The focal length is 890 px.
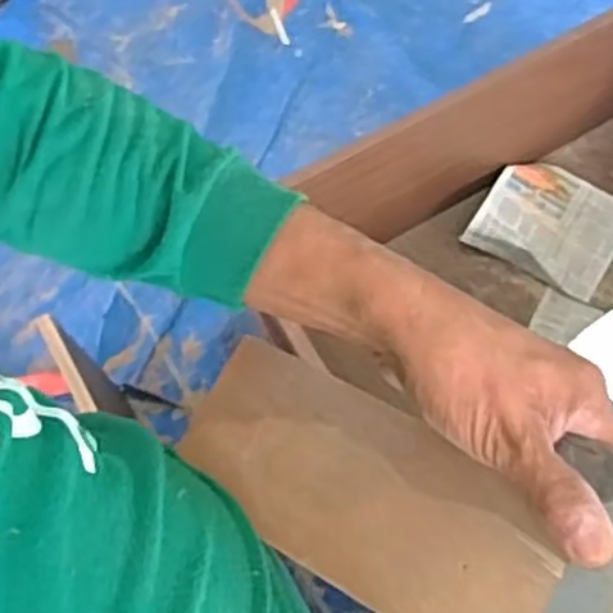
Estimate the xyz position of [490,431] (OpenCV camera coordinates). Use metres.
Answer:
(0.082, 0.056, 0.390)

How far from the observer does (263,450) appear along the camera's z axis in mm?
472

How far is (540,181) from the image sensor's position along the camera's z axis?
5.008 ft

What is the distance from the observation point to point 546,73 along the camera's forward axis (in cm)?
136.9

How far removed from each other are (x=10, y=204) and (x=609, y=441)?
0.981 feet

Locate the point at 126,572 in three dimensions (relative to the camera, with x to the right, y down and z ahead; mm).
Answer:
(-65, 98, 333)

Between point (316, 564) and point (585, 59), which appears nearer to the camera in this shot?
point (316, 564)

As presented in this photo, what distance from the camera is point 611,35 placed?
52.97 inches

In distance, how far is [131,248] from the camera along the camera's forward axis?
1.446 ft

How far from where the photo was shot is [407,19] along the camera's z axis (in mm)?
1774

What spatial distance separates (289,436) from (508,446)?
12.8 centimetres

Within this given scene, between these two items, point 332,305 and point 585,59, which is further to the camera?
point 585,59

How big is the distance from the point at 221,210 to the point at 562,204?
3.946 ft

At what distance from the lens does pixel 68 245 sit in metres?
0.448

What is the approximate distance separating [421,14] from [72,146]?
1490 millimetres

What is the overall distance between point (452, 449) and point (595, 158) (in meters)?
1.270

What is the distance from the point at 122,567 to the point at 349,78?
1517mm

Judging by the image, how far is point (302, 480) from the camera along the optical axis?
45.8cm

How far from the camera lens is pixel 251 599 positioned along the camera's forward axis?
0.383 meters

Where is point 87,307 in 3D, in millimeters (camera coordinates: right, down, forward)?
(-367, 3, 1577)
